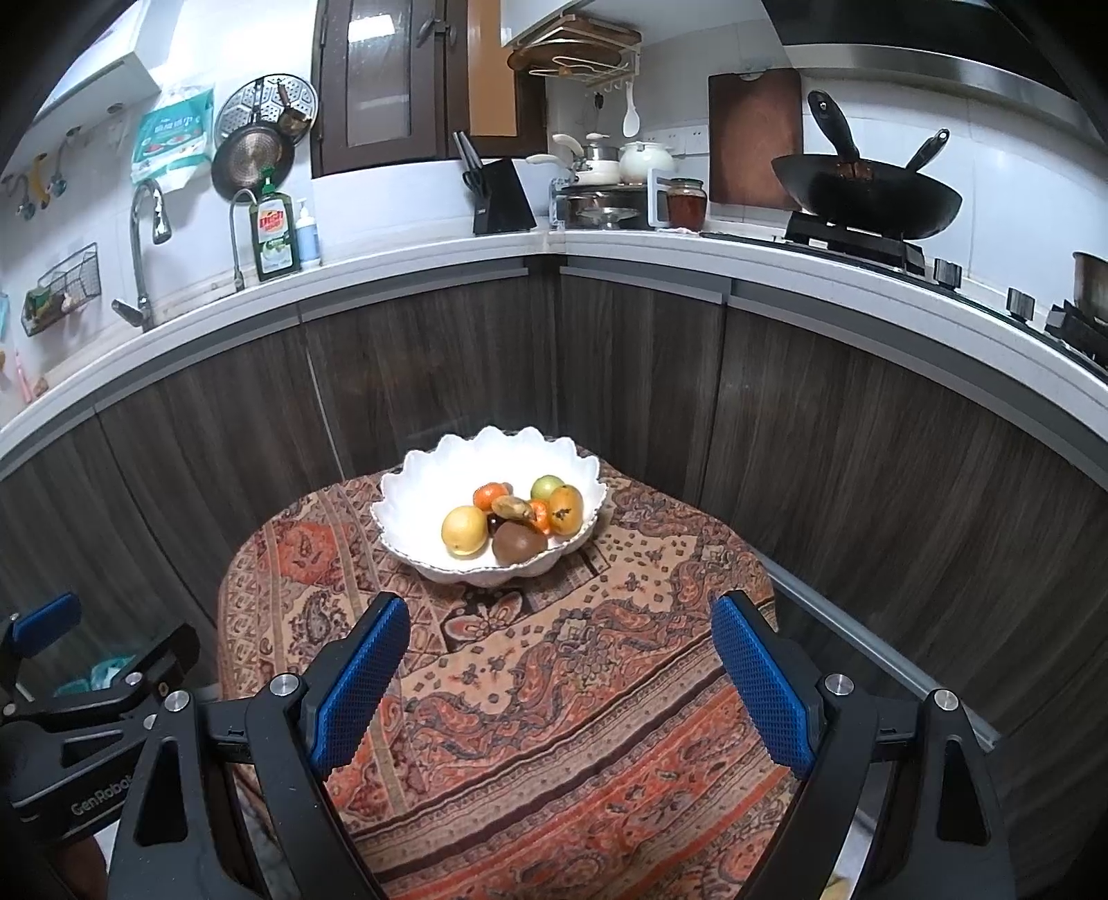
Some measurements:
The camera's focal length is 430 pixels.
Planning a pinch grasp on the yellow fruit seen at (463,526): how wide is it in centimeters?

5.3cm

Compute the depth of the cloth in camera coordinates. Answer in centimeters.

31.0cm

